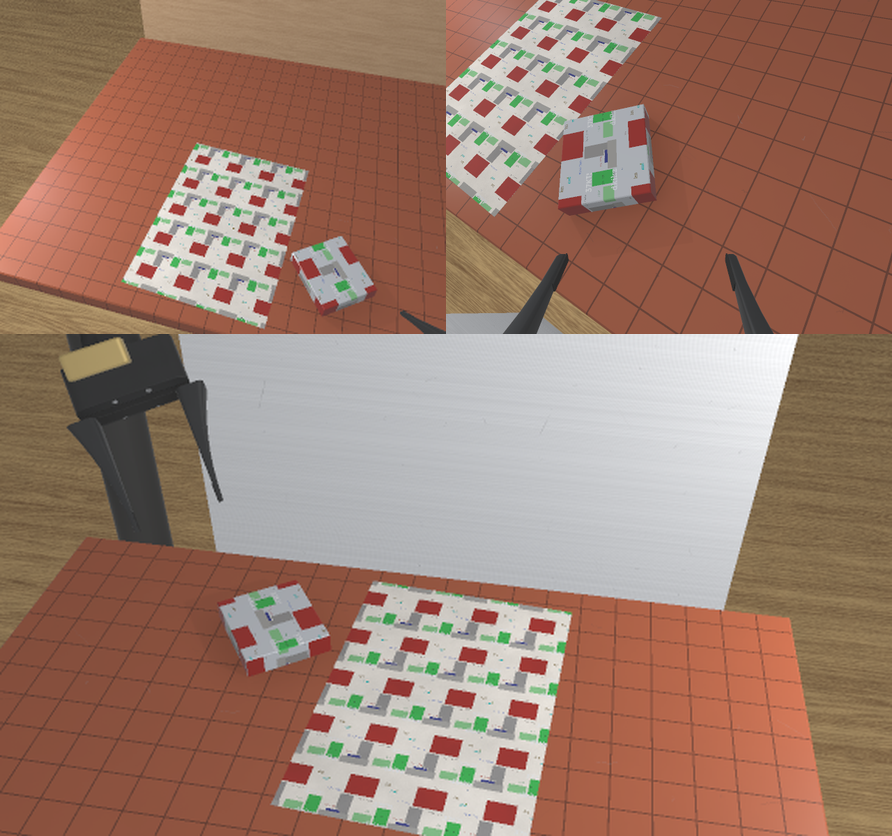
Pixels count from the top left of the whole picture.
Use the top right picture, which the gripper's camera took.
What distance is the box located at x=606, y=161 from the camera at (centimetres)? 25.7
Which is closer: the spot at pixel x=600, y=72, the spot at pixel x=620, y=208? spot at pixel x=620, y=208
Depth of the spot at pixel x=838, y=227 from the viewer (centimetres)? 21.6
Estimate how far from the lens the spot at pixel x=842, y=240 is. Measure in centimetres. 21.1
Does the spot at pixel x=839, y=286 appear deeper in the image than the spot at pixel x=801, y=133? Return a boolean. false
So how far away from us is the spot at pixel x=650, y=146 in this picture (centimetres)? 27.3
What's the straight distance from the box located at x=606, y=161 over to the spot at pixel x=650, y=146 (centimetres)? 4.4
